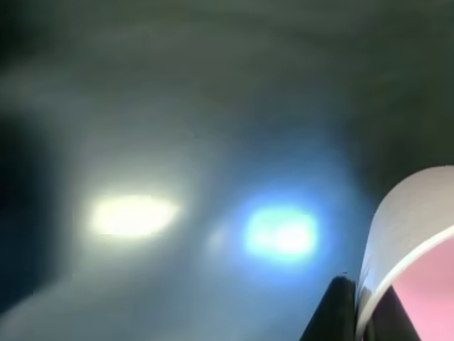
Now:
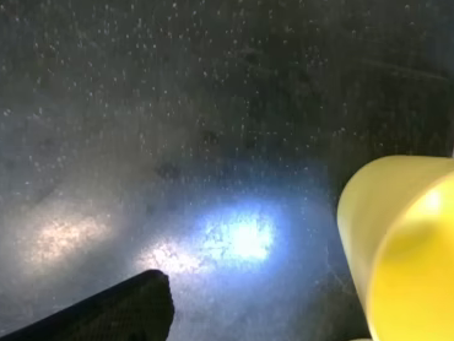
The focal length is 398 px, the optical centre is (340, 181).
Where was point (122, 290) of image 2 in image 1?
on the gripper
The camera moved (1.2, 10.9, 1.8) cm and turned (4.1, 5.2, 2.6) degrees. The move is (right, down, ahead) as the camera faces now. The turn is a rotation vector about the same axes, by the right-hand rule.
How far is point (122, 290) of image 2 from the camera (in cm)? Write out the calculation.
In image 1: it moves with the camera, so can't triangulate
Depth by eye ~ 8.5 cm
